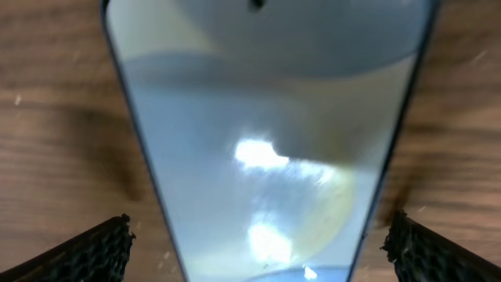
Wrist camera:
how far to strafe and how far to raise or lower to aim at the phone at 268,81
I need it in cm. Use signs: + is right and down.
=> [0.5, -5.7]
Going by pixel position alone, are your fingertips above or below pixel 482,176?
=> below
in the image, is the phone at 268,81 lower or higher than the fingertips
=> higher
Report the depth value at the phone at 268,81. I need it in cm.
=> 6.4
